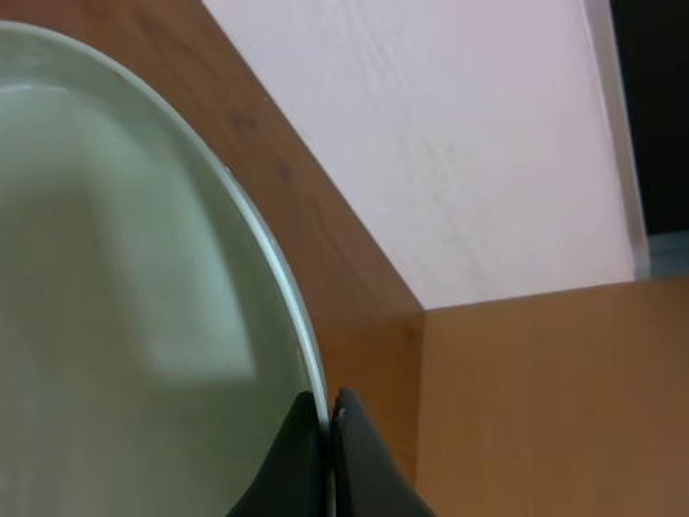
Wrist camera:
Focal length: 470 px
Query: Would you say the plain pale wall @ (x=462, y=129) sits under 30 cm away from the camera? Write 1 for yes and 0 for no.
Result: 0
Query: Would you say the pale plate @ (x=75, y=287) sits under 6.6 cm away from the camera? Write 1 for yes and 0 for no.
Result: 0
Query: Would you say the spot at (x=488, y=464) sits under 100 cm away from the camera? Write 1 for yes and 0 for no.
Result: 1
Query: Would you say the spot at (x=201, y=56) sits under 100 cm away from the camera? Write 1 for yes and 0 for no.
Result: 1
